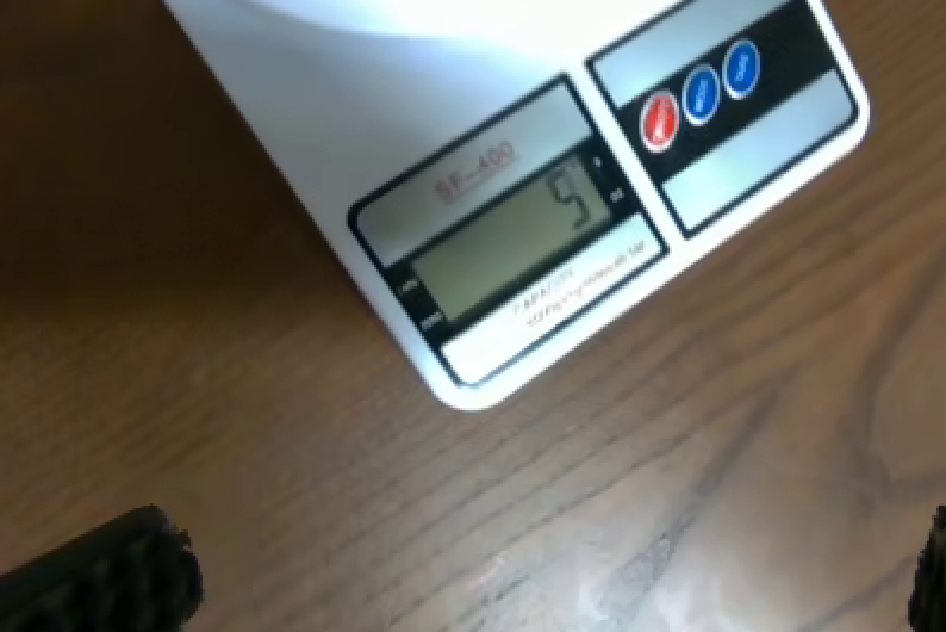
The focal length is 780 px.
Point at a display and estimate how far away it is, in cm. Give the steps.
Position in the image: (551, 215)
Edge pixels: (429, 291), (594, 186)
Apparent size = sqrt((594 - 429)**2 + (291 - 186)**2) = 196 px
Actual size ~ 5.1 cm
Distance from the camera = focal length * actual size / apparent size = 780 * 5.1 / 196 = 20.3 cm
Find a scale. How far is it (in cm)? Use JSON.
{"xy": [542, 96], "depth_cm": 19.9}
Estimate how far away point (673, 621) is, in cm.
22.5
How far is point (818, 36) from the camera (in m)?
0.221
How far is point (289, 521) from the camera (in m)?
0.202
